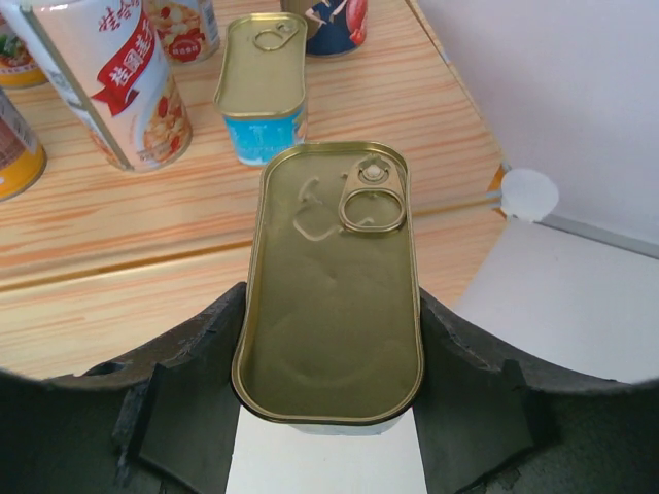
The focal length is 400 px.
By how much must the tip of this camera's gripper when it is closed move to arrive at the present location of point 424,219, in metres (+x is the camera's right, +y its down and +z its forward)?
(0.060, -0.034, 0.105)

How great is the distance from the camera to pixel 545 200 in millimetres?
252

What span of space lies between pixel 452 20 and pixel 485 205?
299mm

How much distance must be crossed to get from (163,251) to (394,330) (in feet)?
0.551

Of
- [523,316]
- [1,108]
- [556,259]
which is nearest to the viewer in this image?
[1,108]

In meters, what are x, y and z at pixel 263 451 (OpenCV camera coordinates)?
(-0.081, 0.238, 0.466)

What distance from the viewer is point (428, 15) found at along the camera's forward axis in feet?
1.484

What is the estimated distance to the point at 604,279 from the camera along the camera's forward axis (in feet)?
1.863

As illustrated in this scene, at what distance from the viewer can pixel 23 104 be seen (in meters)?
0.309

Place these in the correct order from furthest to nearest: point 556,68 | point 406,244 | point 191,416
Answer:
1. point 556,68
2. point 406,244
3. point 191,416

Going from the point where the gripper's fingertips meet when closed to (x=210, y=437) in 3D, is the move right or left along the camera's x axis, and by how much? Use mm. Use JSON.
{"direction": "left", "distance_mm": 26}

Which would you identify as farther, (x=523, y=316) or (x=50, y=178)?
(x=523, y=316)

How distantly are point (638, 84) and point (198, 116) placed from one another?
456 millimetres

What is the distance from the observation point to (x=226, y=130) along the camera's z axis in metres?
0.296

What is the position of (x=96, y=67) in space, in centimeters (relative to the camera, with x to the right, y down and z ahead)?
(-12.2, -9.3, 20.6)

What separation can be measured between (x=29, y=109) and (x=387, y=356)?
0.343m

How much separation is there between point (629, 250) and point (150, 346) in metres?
0.696

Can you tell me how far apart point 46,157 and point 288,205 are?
234mm

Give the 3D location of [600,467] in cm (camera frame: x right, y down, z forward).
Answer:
(3.1, 2.6, 4.6)

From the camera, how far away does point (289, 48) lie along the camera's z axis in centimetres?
26.6

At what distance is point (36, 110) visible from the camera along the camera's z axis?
12.01 inches

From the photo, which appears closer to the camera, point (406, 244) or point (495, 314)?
point (406, 244)

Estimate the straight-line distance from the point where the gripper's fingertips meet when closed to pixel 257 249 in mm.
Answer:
33

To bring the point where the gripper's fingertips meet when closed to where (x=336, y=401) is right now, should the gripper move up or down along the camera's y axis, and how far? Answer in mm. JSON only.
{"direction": "down", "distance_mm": 25}

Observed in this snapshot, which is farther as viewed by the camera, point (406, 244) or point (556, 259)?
point (556, 259)

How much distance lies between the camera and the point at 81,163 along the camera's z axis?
27.9cm

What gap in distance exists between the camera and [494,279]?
0.568 m
